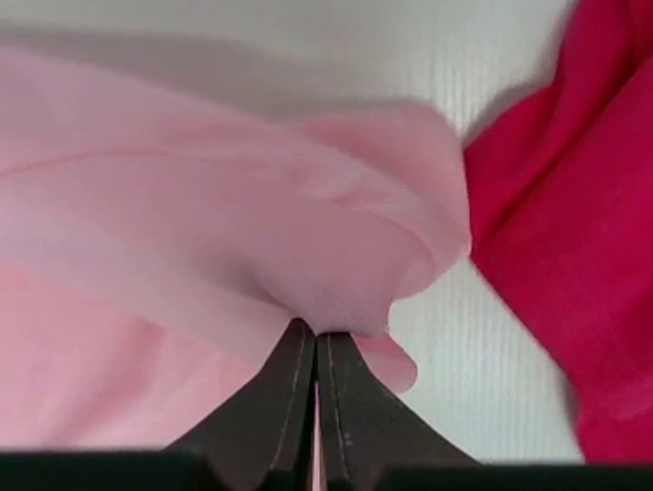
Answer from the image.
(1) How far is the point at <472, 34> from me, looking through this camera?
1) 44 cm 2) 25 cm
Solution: 2) 25 cm
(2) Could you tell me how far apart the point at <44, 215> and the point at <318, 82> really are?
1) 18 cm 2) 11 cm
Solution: 2) 11 cm
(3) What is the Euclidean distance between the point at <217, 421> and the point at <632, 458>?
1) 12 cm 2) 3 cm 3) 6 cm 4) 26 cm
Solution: 4) 26 cm
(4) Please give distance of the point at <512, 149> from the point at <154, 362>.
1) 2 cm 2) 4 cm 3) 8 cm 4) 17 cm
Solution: 4) 17 cm
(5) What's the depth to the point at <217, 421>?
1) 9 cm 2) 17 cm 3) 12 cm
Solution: 1) 9 cm
